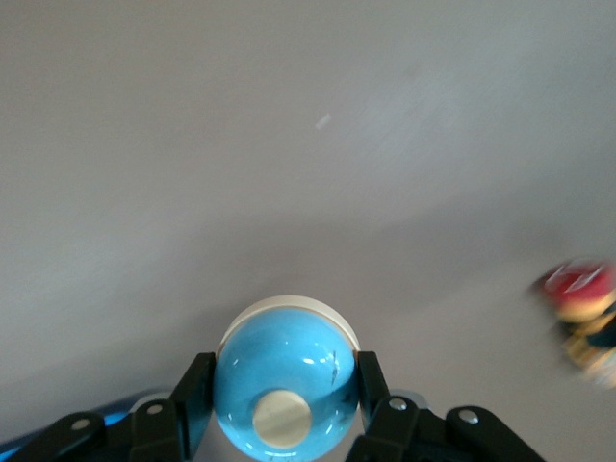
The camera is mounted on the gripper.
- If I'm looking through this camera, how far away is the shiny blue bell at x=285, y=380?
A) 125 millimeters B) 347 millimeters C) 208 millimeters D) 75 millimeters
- A
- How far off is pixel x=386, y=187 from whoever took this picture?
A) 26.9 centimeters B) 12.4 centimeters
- A
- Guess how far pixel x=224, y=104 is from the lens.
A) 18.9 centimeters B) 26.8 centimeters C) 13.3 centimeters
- B
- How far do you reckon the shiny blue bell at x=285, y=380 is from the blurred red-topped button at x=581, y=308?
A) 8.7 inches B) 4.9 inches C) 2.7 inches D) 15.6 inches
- A
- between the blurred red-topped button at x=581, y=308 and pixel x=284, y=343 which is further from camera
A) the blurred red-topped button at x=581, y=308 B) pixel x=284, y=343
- A
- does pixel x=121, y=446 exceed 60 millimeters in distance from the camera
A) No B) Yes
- B
